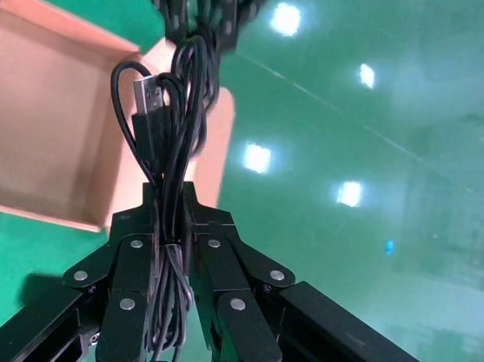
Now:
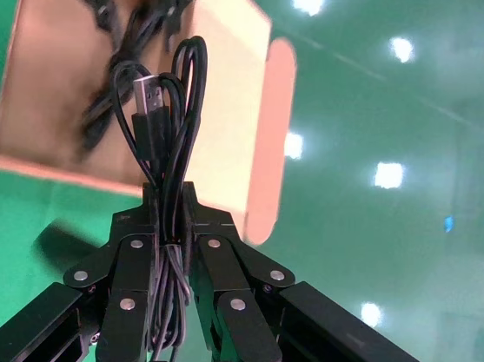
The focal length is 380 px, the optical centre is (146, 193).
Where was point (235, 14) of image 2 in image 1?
hidden
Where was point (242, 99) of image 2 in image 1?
hidden
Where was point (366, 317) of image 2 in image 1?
hidden
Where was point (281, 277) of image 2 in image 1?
on the gripper
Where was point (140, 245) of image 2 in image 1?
on the gripper
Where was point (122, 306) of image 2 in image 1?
on the gripper
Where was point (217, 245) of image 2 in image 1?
on the gripper
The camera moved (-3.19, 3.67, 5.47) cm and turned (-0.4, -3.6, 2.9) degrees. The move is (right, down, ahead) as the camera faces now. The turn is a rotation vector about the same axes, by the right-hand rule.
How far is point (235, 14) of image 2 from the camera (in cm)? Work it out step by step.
Same point in image 1: hidden, so can't triangulate
Depth ≈ 44.9 cm
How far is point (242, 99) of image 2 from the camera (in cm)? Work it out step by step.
Same point in image 1: hidden, so can't triangulate
Depth ≈ 47.8 cm
